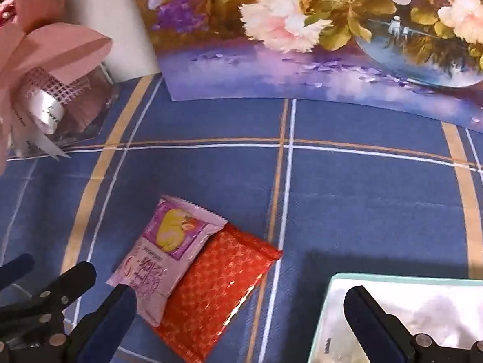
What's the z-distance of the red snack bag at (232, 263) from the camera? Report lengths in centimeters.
19.8
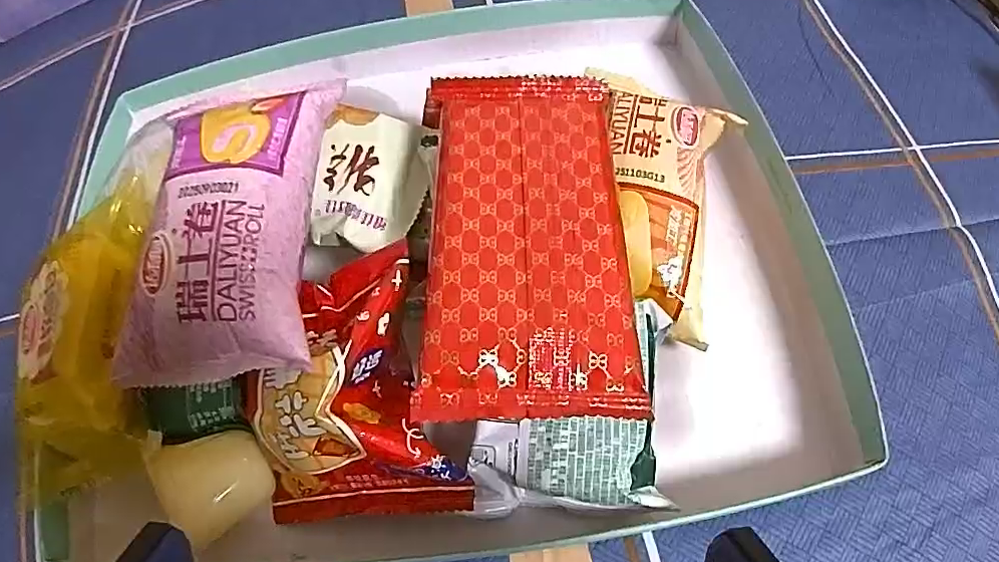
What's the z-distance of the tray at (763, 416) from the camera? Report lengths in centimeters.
19.5
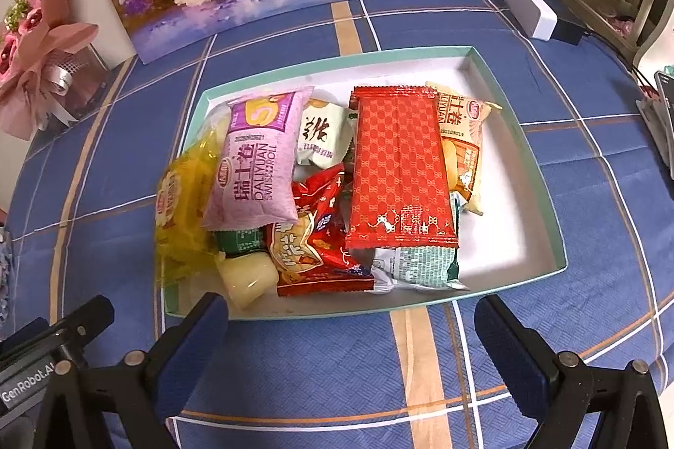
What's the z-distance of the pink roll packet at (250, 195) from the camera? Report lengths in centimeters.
15.9
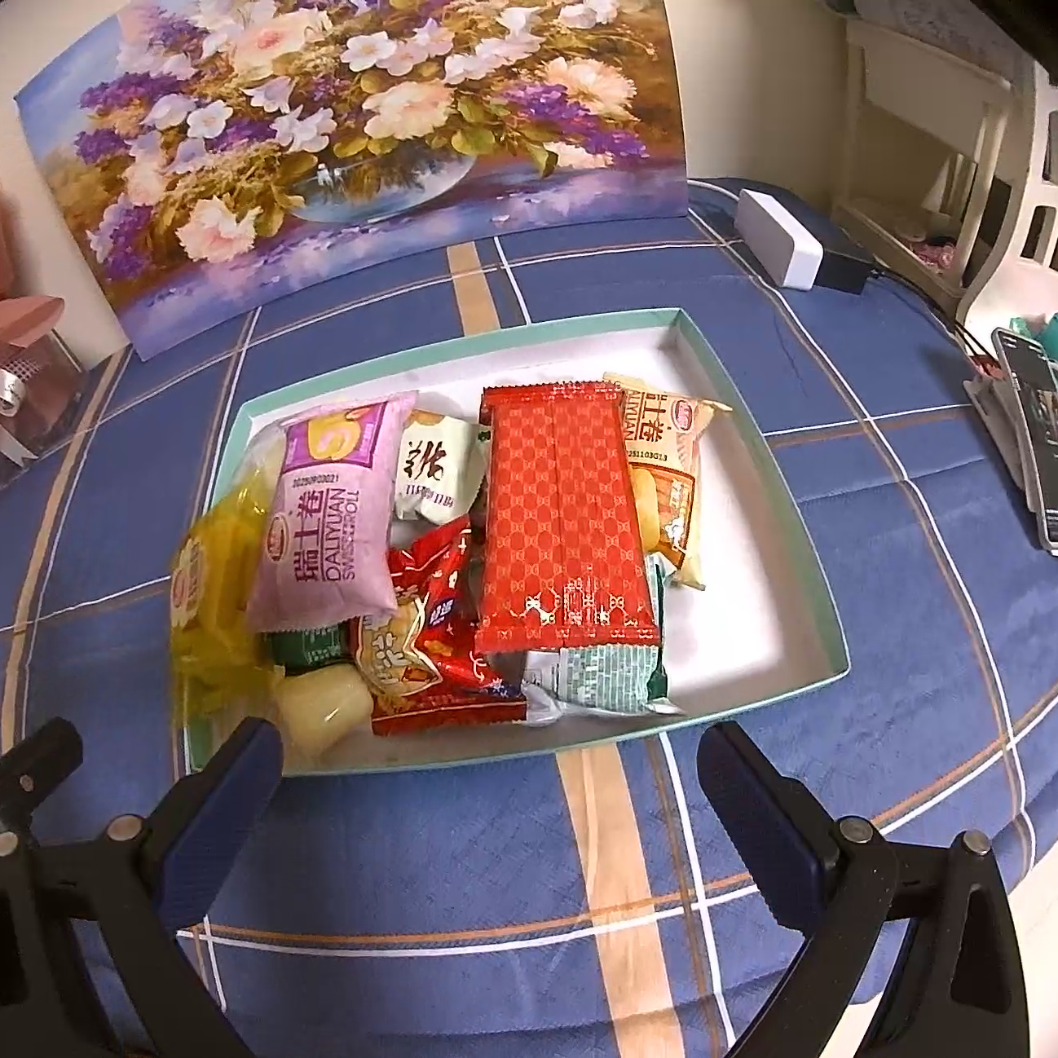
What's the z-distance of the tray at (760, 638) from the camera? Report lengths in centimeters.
19.9
